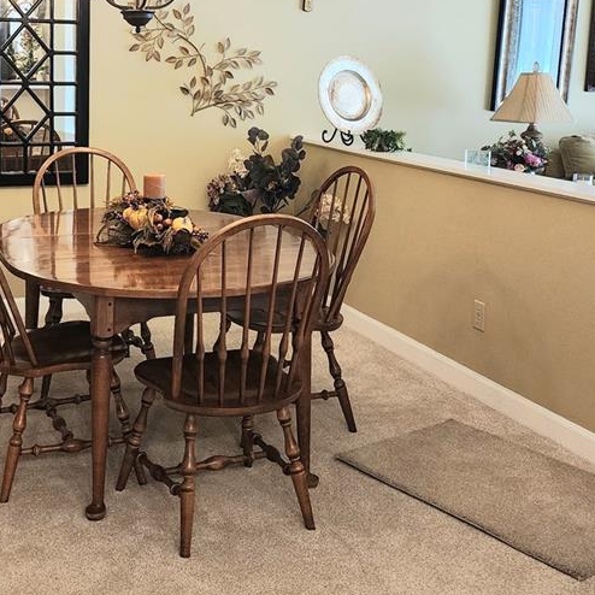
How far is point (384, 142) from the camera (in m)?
4.57
